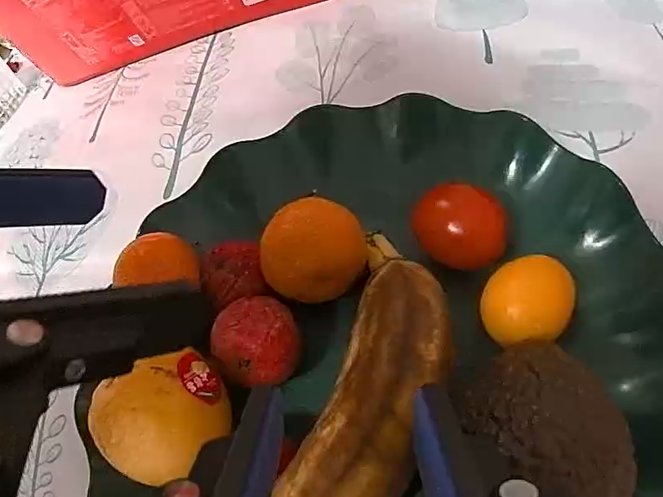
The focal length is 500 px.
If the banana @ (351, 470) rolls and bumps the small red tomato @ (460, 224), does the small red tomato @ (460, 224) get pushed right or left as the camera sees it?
Right.

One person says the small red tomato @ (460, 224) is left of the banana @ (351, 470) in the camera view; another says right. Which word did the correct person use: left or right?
Right.

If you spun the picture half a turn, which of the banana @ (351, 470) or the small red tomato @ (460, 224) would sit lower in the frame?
The small red tomato.

